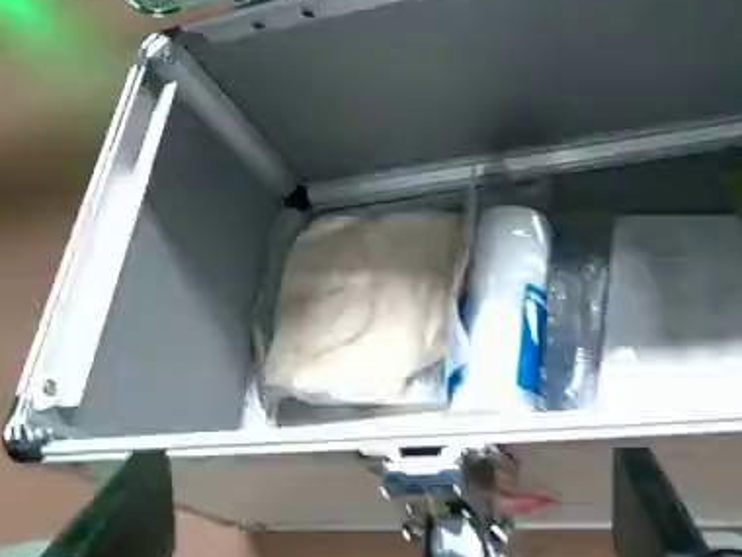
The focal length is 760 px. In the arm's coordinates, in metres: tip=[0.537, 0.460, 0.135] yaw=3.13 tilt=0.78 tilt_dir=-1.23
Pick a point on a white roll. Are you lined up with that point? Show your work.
White roll: pixel (496, 370)
Going straight down, the gripper lands at: (413, 468)
Error right in the image ≈ -0.005 m (measured parallel to the ground, though from here the point appears right of the landing spot)
Error up in the image ≈ 0.055 m
Image right, in the arm's axes = (cos(yaw), sin(yaw)) = (cos(3.13), sin(3.13)) = (-1.000, 0.012)
Image up, in the arm's axes = (-sin(yaw), cos(yaw)) = (-0.012, -1.000)
Move = error right × image right + error up × image up = -0.005 × (-1.000, 0.012) + 0.055 × (-0.012, -1.000) = (0.004, -0.055) m
Goal = tip + move = (0.537, 0.460) + (0.004, -0.055) = (0.541, 0.405) m
Distance to move = √(0.004² + (-0.055)²) = 0.055 m
Lined up (within 0.02 m)? 0.055 ≥ 0.02, so no
